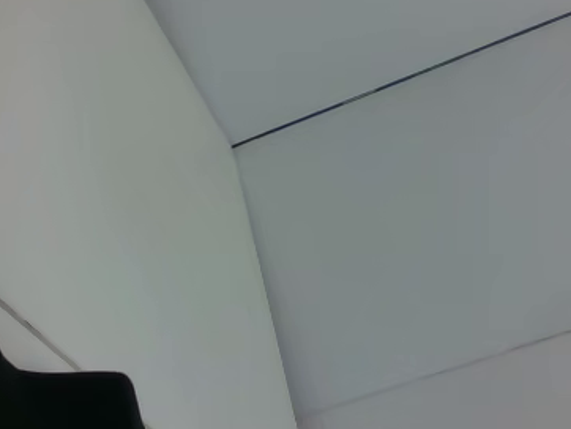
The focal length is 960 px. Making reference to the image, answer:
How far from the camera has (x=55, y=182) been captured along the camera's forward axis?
1.940ft

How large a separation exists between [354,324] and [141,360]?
1.563ft

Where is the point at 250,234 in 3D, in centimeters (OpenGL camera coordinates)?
(-4.2, -2.4, -115.1)

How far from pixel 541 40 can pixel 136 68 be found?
50.9 centimetres

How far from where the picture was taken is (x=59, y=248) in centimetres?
55.5

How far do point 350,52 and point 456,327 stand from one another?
0.35m

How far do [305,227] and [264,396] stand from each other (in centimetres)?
27.6

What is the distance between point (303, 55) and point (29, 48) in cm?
55.6

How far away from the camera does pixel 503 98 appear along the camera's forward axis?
1136mm

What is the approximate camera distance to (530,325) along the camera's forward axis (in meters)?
1.00

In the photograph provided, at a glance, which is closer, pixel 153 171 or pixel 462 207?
pixel 153 171

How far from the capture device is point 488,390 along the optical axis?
984mm

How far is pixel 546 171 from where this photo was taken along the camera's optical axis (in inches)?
42.32

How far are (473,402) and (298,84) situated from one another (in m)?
0.43

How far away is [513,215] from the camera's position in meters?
1.06

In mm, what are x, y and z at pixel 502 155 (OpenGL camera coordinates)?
(241, 66, -1103)

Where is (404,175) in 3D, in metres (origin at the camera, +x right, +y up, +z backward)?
(0.138, 0.045, -1.135)

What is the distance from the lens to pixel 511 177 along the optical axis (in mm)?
1086

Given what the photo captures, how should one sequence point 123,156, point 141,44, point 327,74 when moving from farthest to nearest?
point 327,74 > point 141,44 > point 123,156

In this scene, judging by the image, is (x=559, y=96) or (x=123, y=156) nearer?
(x=123, y=156)

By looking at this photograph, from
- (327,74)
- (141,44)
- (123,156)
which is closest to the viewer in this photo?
(123,156)

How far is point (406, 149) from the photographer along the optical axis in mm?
1151
